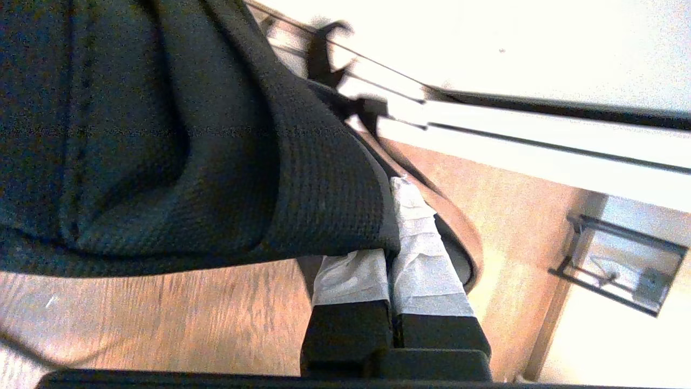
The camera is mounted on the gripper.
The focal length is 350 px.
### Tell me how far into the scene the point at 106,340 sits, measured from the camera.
44.3 centimetres

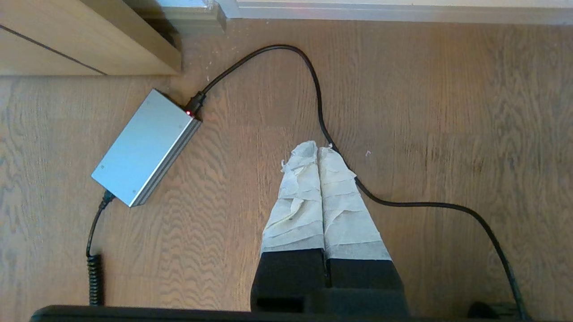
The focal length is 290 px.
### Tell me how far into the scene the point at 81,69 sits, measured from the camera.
53.9 centimetres

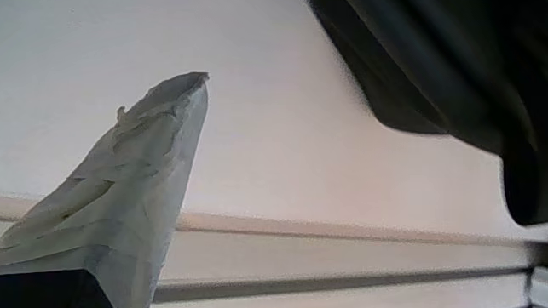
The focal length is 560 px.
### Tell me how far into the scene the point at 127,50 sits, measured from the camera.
18.3 centimetres

